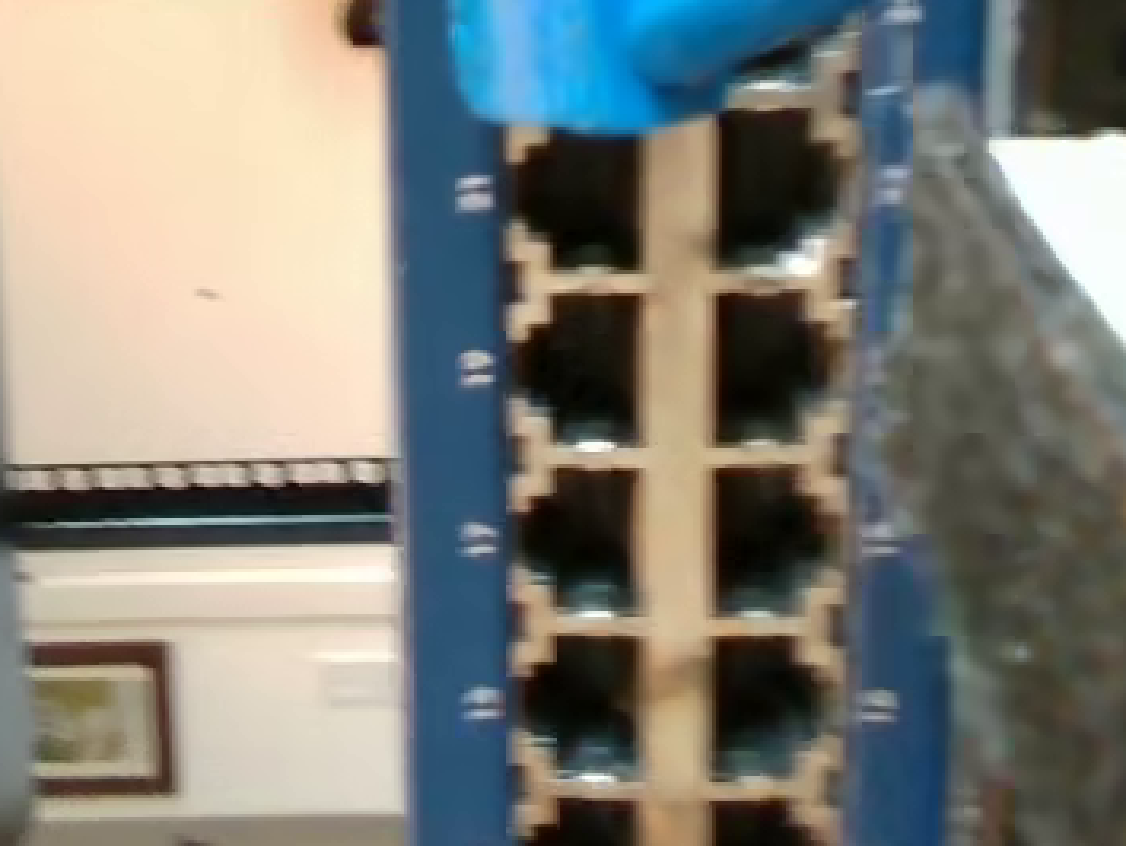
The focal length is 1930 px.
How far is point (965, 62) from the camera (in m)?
0.139
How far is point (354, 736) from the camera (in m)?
2.554
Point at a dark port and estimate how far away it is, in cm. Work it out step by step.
Position in the image: (577, 367)
Edge pixels: (577, 297), (577, 446)
Size in the image = 446 - 297 = 149 px
Actual size ≈ 1.2 cm
Distance from the camera = focal length · actual size / size in the image = 1930 · 1.2 / 149 = 15.5 cm
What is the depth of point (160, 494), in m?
0.789
